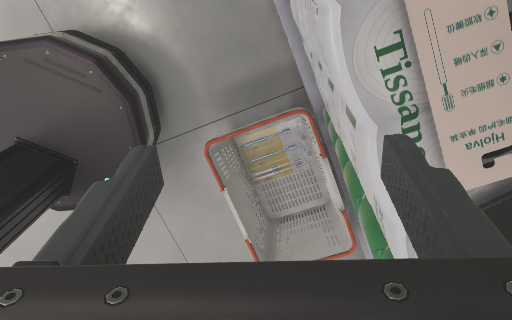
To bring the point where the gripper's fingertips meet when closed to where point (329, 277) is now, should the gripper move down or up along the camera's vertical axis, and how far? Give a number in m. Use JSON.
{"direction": "down", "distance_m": 0.022}

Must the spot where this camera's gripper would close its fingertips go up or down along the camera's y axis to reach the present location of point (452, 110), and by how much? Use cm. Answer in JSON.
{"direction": "up", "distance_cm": 3.4}

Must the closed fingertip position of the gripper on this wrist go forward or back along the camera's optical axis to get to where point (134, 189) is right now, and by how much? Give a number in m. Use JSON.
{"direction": "back", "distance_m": 0.028}

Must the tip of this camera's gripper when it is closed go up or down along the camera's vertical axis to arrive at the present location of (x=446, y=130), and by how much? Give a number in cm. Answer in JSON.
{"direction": "up", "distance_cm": 2.1}

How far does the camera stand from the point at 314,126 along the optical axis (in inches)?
41.41

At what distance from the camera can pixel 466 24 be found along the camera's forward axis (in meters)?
0.24

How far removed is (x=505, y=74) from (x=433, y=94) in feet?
0.15

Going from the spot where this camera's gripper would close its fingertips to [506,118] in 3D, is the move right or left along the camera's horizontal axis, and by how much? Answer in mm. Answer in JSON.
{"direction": "right", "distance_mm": 163}

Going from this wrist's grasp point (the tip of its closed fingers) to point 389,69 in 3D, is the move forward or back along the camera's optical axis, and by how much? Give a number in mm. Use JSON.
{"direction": "forward", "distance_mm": 104}

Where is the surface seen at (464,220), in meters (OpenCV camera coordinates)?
(0.055, 0.016, 0.103)

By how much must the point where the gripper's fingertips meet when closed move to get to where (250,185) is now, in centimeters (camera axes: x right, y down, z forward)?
(-2.5, 9.0, 120.6)

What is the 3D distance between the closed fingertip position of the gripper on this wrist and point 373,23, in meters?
0.15

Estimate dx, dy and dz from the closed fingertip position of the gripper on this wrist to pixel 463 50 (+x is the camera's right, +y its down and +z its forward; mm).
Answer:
(127, -70, 82)

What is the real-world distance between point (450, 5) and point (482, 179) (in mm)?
124

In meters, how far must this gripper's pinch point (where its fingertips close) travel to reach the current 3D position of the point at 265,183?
1.24

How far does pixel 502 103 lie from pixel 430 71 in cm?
5.4

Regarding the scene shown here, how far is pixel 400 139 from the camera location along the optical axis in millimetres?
149

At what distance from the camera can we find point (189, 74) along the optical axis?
125.9cm

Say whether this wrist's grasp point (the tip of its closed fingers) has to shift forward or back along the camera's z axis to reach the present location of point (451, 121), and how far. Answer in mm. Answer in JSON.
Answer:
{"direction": "forward", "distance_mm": 99}

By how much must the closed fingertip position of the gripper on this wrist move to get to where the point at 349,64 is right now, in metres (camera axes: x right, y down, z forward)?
(0.059, -0.066, 0.103)
